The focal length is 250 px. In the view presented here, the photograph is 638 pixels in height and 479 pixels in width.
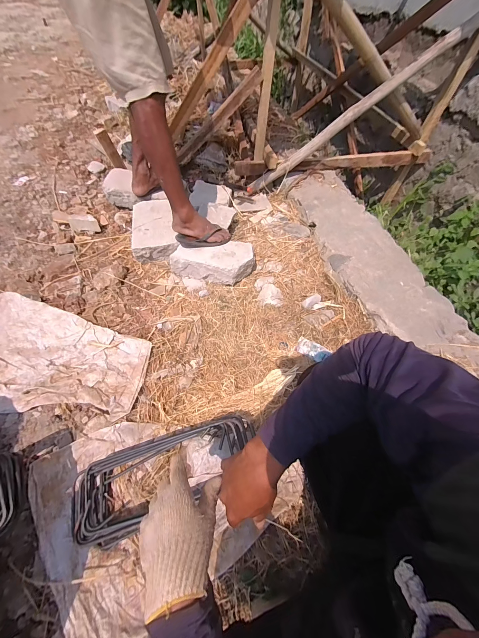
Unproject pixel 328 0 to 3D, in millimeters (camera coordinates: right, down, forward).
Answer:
(361, -1294, 1030)

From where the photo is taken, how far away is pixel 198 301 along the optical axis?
988mm

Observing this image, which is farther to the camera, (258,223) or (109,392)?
(258,223)

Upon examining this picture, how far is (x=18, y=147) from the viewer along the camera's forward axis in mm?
1832

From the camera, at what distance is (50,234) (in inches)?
49.85

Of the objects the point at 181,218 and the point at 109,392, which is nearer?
the point at 109,392

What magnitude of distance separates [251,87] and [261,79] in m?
0.058

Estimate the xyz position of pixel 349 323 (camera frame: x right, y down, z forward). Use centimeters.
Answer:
(40.0, 1.6, 92.3)

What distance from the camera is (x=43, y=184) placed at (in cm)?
153.9

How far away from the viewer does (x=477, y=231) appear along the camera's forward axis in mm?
1316

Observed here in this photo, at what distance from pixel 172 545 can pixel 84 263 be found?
3.796ft

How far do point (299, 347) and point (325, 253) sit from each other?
522mm

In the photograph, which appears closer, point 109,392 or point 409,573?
point 409,573

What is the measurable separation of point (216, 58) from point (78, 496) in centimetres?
176.3

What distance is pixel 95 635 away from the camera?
20.81 inches

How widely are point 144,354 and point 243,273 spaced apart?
50.6cm

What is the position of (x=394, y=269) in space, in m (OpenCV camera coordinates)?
(0.657, -0.211, 1.079)

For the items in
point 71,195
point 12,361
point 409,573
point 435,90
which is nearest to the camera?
point 409,573

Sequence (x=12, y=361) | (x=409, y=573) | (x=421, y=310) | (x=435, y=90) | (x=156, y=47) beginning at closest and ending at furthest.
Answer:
(x=409, y=573) → (x=156, y=47) → (x=12, y=361) → (x=421, y=310) → (x=435, y=90)

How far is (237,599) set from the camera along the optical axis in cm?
56.0

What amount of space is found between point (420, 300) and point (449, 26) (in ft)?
6.650

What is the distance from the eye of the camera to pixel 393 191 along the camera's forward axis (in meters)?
1.908

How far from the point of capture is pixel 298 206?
136.0cm
